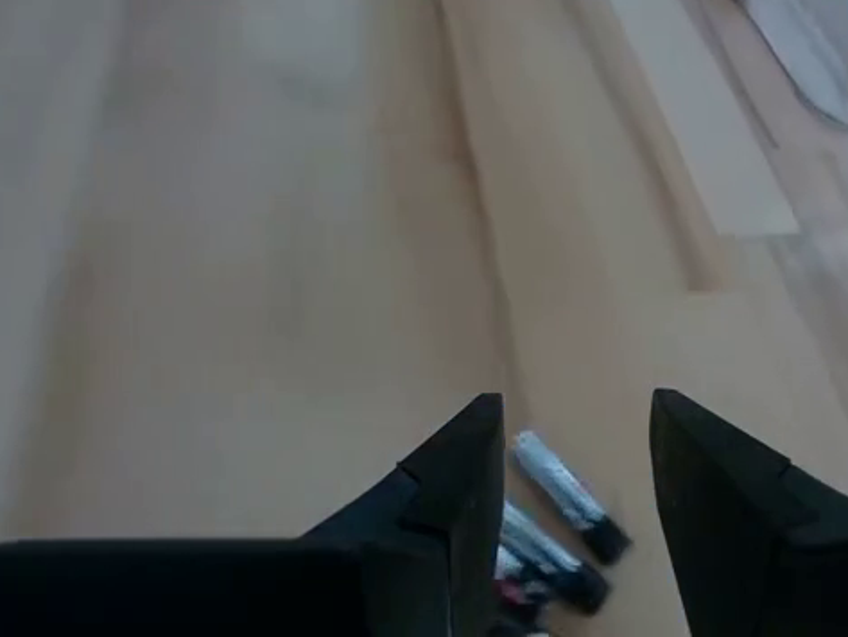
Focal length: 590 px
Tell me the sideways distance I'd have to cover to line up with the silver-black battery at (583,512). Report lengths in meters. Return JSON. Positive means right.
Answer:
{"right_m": 0.01}
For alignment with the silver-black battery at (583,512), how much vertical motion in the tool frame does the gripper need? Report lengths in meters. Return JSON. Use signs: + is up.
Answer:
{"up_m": -0.05}
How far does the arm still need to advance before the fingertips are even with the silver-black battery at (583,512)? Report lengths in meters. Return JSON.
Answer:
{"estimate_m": 0.04}
